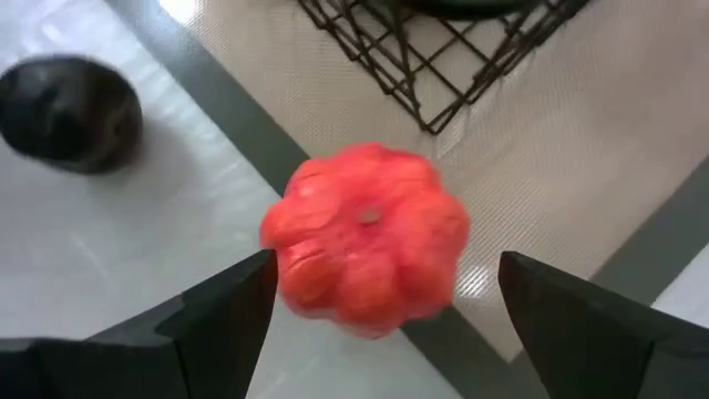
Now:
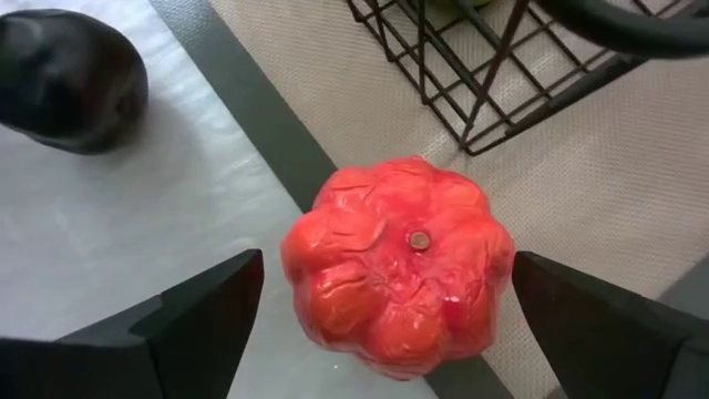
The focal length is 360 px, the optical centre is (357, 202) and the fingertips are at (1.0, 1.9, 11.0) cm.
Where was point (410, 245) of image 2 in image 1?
[363, 219]
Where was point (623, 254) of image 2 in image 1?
[584, 209]
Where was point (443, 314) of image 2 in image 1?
[395, 276]
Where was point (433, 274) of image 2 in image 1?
[384, 242]
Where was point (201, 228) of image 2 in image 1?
[200, 230]
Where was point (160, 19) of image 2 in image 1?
[147, 53]
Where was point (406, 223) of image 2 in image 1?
[358, 201]
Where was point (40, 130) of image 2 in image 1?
[52, 156]
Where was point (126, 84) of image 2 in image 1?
[121, 111]
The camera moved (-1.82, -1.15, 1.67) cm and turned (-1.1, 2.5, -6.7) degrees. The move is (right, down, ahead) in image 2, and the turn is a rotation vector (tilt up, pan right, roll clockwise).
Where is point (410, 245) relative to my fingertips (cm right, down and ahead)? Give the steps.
Match in image 1: (363, 219)
Lens distortion: small
Without the rotation = (363, 219) rotated by (1.1, -2.5, 6.7) degrees = (346, 212)
Disparity in x = 346 - 410 = -64 px
Pixels from centre = 346 - 357 = -11 px
Depth = (focal length * move right - pixels from centre * move ahead) / disparity = (360 * (-1.82) - (-11) * 1.67) / (-64) = (-655.2 - (-18.37)) / (-64) = -636.83 / (-64) = 10.0 cm
Right of the camera = (x - centre x) * depth / focal length = (410 - 357) * 10.0 / 360 = 1.5 cm
Down from the camera = (y - centre y) * depth / focal length = (245 - 202) * 10.0 / 360 = 1.2 cm
Offset = (right, down, depth) - fingertips = (1.5, 1.2, 10.0) - (1.0, 1.9, 11.0) = (0.5, -0.7, -1.0) cm
If I closed now, would that point be between the fingertips? maybe
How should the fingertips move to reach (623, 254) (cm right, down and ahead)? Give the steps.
Match in image 1: (584, 209)
Lens distortion: small
Without the rotation = (584, 209) rotated by (1.1, -2.5, 6.7) degrees = (561, 227)
Disparity in x = 561 - 623 = -62 px
Pixels from centre = 561 - 357 = 204 px
Depth = (focal length * move right - pixels from centre * move ahead) / disparity = (360 * (-1.82) - 204 * 1.67) / (-62) = (-655.2 - 340.68) / (-62) = -995.88 / (-62) = 16.1 cm
Right of the camera = (x - centre x) * depth / focal length = (623 - 357) * 16.1 / 360 = 11.9 cm
Down from the camera = (y - centre y) * depth / focal length = (254 - 202) * 16.1 / 360 = 2.3 cm
Offset = (right, down, depth) - fingertips = (11.9, 2.3, 16.1) - (1.0, 1.9, 11.0) = (10.9, 0.4, 5.1) cm
If I closed now, would that point be between the fingertips? no
